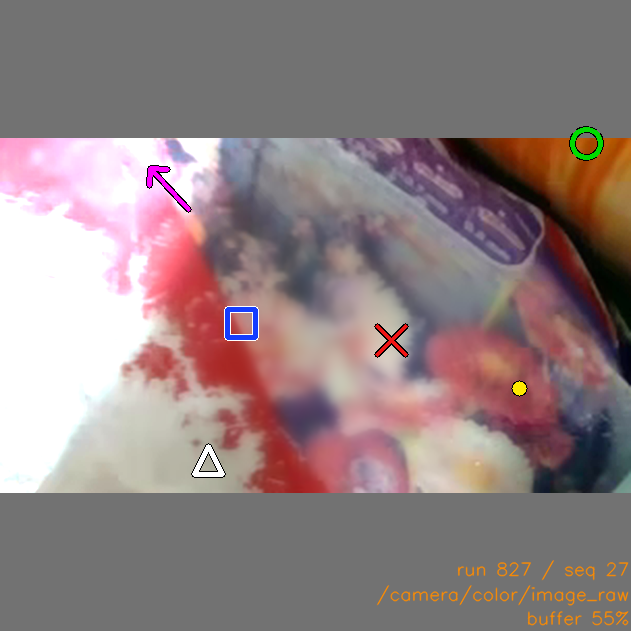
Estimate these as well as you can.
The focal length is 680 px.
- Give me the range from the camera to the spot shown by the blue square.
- 9.5 centimetres
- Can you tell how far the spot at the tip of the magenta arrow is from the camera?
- 9.6 centimetres
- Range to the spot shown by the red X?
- 9.1 centimetres
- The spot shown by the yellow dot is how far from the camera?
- 9.1 centimetres
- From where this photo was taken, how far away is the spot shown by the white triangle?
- 9.9 centimetres
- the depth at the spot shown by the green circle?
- 9.3 centimetres
